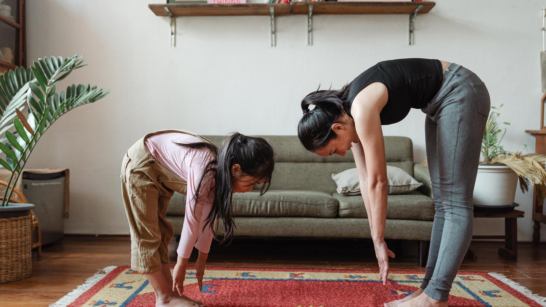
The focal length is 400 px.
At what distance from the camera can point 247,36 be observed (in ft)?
9.90

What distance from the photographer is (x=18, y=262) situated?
6.31 feet

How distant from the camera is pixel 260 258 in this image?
2.37 meters

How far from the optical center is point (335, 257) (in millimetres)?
2400

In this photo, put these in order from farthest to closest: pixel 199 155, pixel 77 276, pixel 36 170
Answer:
pixel 36 170 > pixel 77 276 > pixel 199 155

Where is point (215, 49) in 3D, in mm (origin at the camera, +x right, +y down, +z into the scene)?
(-432, -781, 3025)

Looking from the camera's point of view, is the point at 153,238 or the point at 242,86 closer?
the point at 153,238

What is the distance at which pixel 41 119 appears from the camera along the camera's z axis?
1.97 metres

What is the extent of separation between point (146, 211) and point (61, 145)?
2024 millimetres

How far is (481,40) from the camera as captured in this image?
2943 millimetres

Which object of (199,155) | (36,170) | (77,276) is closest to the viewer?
(199,155)

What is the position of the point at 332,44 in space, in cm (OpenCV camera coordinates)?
(45, -81, 300)

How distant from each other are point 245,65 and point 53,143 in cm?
158

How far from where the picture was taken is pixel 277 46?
9.88 ft

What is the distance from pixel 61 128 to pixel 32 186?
0.67 m

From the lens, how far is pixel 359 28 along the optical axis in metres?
2.98

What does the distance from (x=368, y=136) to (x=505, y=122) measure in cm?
225

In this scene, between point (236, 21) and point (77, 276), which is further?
point (236, 21)

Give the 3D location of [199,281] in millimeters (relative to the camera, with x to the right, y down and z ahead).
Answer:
(-264, 460, 1442)

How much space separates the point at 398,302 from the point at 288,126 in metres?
1.76

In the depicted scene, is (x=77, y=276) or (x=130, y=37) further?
(x=130, y=37)

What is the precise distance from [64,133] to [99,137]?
27 cm

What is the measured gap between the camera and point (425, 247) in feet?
7.27
